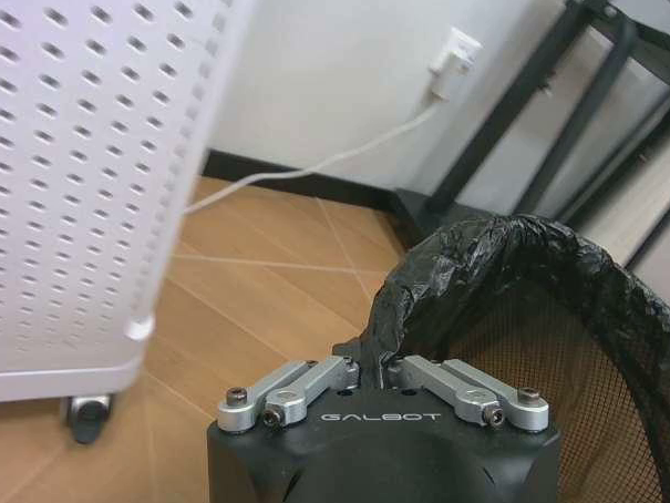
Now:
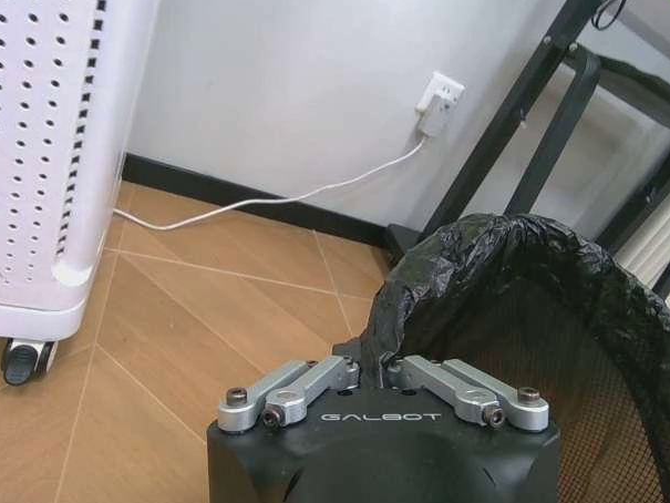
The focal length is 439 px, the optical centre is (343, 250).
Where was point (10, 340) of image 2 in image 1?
[71, 398]
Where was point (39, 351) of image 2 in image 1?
[104, 404]
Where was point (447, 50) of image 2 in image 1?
[469, 4]
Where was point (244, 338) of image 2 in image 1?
[284, 338]
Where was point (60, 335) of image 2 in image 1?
[123, 386]
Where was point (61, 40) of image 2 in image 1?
[158, 96]
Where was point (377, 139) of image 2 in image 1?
[388, 102]
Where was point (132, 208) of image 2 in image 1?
hidden
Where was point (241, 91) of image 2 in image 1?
[247, 55]
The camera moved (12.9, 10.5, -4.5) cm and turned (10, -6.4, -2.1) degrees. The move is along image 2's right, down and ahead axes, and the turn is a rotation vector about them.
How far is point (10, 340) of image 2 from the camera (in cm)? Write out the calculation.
In image 1: (71, 398)
Lens distortion: small
Without the rotation = (71, 398) rotated by (-10, 6.4, 2.1) degrees = (111, 467)
Shift in y = 467 − 340 = 127 px
Pixels from centre = 467 − 250 = 217 px
Depth = (focal length × move down − pixels from centre × move ahead) ÷ shift = (439 × 10.5 − 217 × (-4.5)) ÷ 127 = (4609.5 − (-976.5)) ÷ 127 = 5586 ÷ 127 = 44.0 cm
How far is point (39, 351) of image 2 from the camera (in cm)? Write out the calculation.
In image 1: (104, 404)
Lens distortion: small
Without the rotation = (104, 404) rotated by (-10, 6.4, 2.1) degrees = (142, 477)
Shift in y = 477 − 351 = 126 px
Pixels from centre = 477 − 250 = 227 px
Depth = (focal length × move down − pixels from centre × move ahead) ÷ shift = (439 × 10.5 − 227 × (-4.5)) ÷ 126 = (4609.5 − (-1021.5)) ÷ 126 = 5631 ÷ 126 = 44.7 cm
